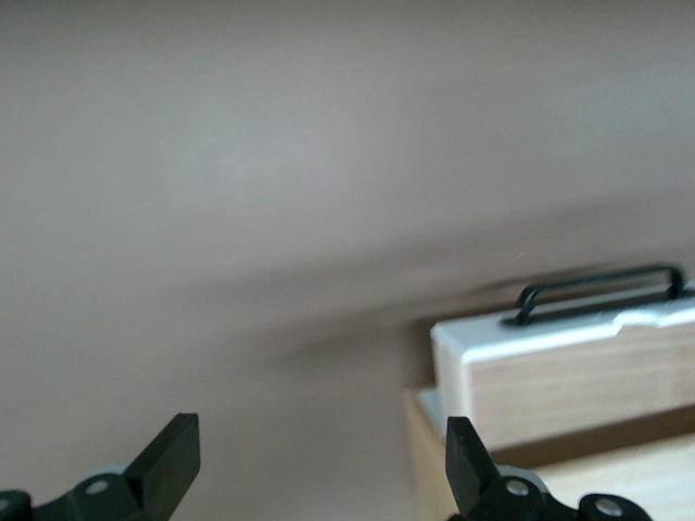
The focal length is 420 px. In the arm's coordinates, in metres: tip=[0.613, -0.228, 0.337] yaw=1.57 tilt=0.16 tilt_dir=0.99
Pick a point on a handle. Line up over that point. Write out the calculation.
Handle: at (677, 288)
Where the gripper would land: (304, 268)
Error right in the image ≈ 0.361 m
Error up in the image ≈ -0.009 m
Image right, in the arm's axes = (cos(yaw), sin(yaw)) = (cos(1.57), sin(1.57)) = (0.001, 1.000)
Image up, in the arm's axes = (-sin(yaw), cos(yaw)) = (-1.000, 0.001)
Move = error right × image right + error up × image up = 0.361 × (0.001, 1.000) + (-0.009) × (-1.000, 0.001) = (0.009, 0.361) m
New position = tip + move = (0.613, -0.228) + (0.009, 0.361) = (0.622, 0.133) m
Distance to move = √(0.009² + 0.361²) = 0.361 m
Lined up before the move (within 0.02 m)? 0.361 ≥ 0.02, so no
